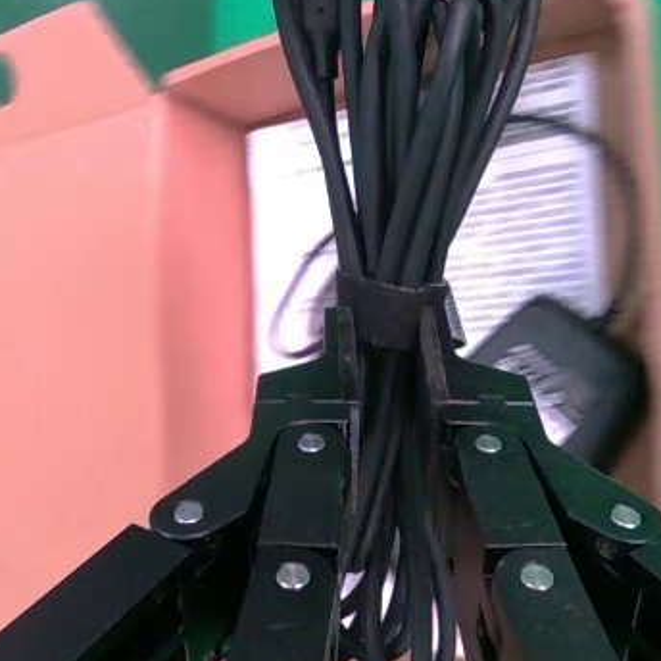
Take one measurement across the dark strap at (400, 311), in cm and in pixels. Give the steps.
Actual span ≈ 1.2 cm
Endpoints: (396, 349), (403, 286)
Apparent span = √((403 - 396)² + (349 - 286)²) = 63 px
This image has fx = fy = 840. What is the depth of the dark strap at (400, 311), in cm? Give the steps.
Distance = focal length · actual span / apparent span = 840 · 1.2 / 63 = 16.0 cm
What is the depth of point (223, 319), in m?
0.339
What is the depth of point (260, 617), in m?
0.089
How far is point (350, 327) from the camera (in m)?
0.154
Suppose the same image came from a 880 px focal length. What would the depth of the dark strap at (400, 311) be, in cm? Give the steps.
Distance = focal length · actual span / apparent span = 880 · 1.2 / 63 = 16.8 cm
